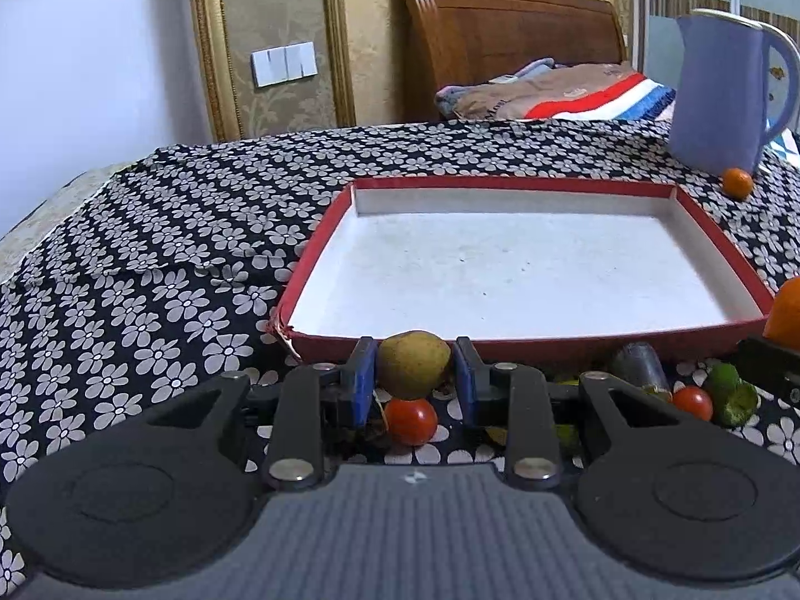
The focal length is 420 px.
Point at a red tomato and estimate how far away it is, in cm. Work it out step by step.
Pixel: (410, 422)
Endpoints: (387, 422), (437, 422)
Size in pixels = 437 - 387 = 50 px
Actual size: about 2.4 cm
Distance from the camera = focal length * actual size / size in pixels = 420 * 2.4 / 50 = 20.2 cm
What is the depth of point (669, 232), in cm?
33.8
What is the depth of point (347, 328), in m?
0.264
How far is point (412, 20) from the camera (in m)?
1.139
